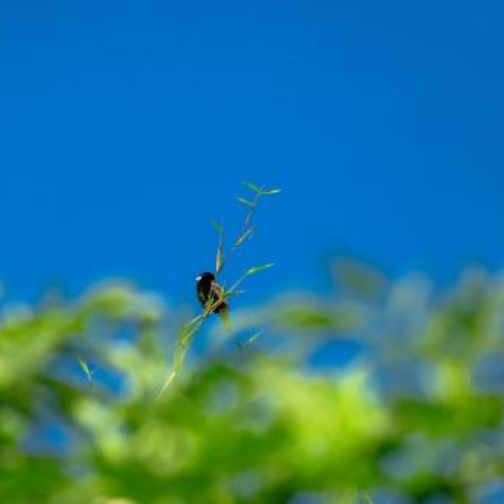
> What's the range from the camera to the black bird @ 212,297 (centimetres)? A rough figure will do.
288 cm
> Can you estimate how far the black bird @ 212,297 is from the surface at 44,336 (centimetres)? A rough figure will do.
101 cm
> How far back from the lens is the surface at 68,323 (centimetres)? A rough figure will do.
192 cm
